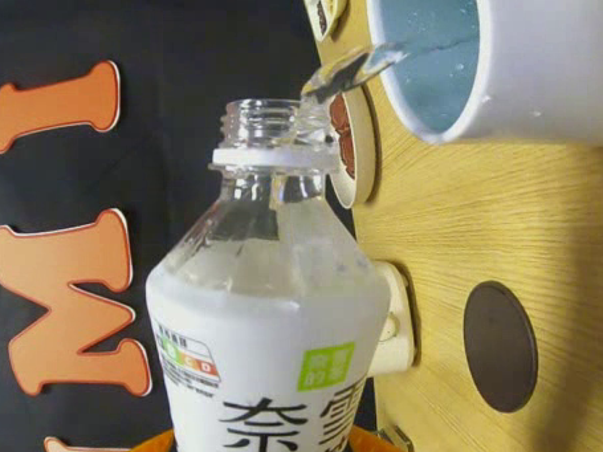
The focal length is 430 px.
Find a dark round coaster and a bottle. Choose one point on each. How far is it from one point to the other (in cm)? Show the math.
Dark round coaster: pixel (497, 324), depth ≈ 26.8 cm
Bottle: pixel (268, 290), depth ≈ 8.5 cm
Difference in the image plane ≈ 17.2 cm
Depth difference = 26.8 - 8.5 = 18.3 cm
Straight-line distance = √(difference in the image plane² + depth difference²) = √(17.2² + 18.3²) = 25.1 cm
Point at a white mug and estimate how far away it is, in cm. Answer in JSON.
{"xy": [581, 62], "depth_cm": 6.2}
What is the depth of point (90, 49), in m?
0.732
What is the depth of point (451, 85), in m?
0.116
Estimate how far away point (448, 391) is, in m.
0.353
